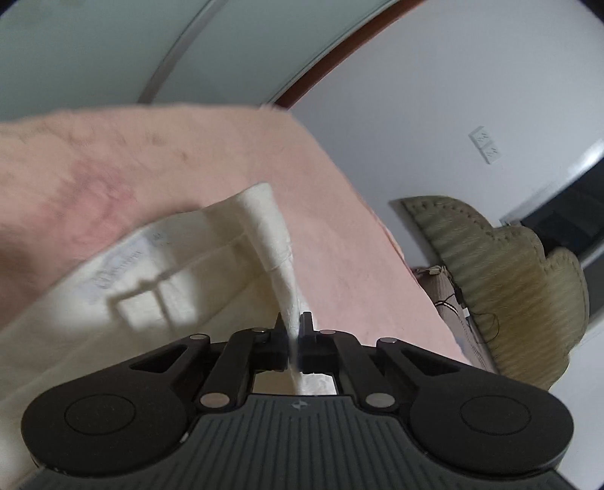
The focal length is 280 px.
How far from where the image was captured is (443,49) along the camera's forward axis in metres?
0.972

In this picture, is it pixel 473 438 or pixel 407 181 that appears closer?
pixel 473 438

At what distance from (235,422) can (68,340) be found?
0.124 meters

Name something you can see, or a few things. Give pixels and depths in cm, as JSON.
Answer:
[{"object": "cream pants", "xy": [159, 271], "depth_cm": 16.9}, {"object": "pink blanket", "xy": [340, 211], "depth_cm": 47.4}]

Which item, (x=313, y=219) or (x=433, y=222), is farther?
(x=433, y=222)

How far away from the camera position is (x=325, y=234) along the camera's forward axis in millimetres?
392

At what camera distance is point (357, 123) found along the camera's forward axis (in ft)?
4.183

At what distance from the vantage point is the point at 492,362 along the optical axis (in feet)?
4.551

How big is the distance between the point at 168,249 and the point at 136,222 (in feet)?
0.104

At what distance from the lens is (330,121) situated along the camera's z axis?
131.8 centimetres

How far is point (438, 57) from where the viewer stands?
3.275 ft

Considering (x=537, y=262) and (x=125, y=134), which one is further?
(x=537, y=262)

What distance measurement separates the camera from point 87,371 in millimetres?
109

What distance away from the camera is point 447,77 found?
102.8 centimetres

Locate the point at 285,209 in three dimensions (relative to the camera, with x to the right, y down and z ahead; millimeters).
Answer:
(-18, -53, 341)

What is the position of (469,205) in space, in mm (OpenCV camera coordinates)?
(841, -236, 1206)

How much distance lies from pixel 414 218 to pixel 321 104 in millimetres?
741

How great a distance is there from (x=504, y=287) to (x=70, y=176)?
5.495 feet
